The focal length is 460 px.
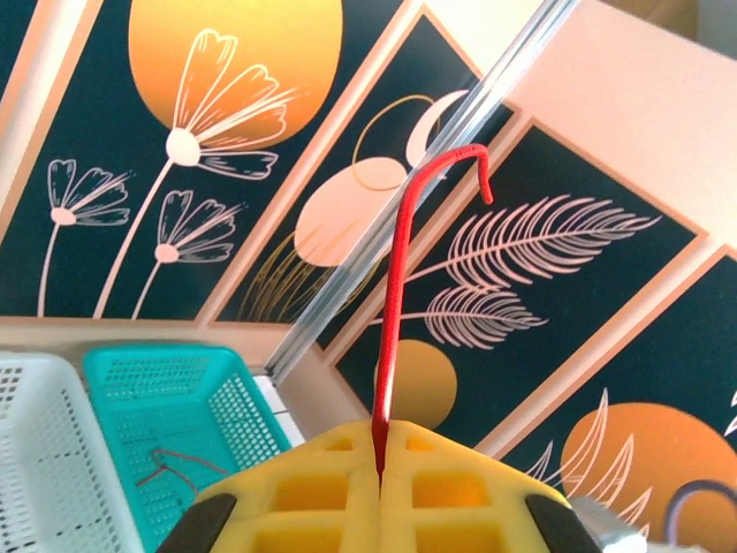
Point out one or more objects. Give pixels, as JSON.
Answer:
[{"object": "thin red wire", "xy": [392, 300]}]

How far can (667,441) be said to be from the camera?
630 millimetres

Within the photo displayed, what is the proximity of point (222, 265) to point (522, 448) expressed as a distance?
0.575 m

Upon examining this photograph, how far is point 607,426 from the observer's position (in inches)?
26.53

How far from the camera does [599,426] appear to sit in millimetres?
681

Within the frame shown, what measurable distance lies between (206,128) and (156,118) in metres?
0.062

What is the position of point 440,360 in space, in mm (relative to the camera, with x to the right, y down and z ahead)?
(137, 149, 840)

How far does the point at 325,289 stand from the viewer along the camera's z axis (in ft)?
3.173

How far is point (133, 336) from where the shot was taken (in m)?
0.735

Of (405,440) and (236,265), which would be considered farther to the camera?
(236,265)

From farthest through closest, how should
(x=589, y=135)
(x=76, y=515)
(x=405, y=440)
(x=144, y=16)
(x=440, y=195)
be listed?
1. (x=440, y=195)
2. (x=589, y=135)
3. (x=76, y=515)
4. (x=144, y=16)
5. (x=405, y=440)

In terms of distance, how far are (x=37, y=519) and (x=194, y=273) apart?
0.363 metres

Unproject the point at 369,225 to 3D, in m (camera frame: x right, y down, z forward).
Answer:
(0.006, -0.107, 0.909)

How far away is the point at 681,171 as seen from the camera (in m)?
0.645

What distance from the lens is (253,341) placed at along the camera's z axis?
953 millimetres

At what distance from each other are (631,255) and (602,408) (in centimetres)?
23.3

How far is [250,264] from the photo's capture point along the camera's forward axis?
782 mm

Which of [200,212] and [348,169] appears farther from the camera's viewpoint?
[348,169]
